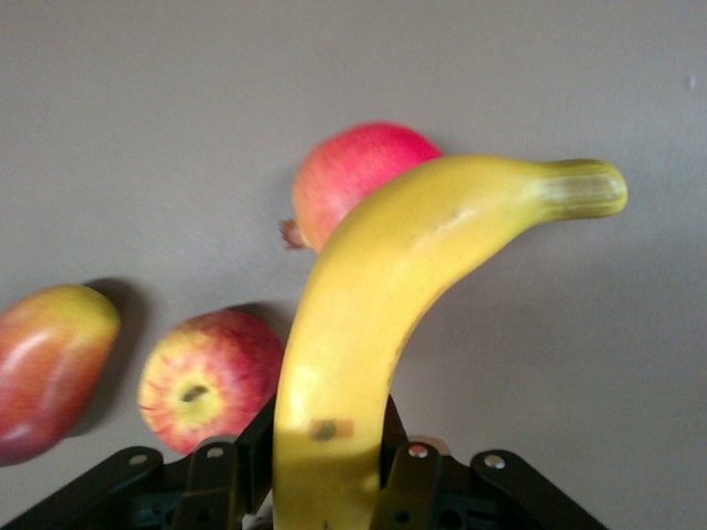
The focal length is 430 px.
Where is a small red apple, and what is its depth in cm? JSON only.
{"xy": [210, 382], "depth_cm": 19.9}
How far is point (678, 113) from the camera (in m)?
0.226
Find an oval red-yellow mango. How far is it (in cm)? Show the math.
Pixel: (50, 363)
Opposite edges: (60, 285), (60, 440)
Apparent size = 440 - 285 = 155 px
True size ≈ 8.8 cm
Distance = focal length * true size / apparent size = 430 * 8.8 / 155 = 24.4 cm
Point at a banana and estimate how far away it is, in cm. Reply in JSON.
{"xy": [376, 298], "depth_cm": 11.8}
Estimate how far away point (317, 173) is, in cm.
18.4
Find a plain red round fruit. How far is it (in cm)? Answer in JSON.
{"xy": [355, 182], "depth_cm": 17.7}
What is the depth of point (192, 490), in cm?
9.4
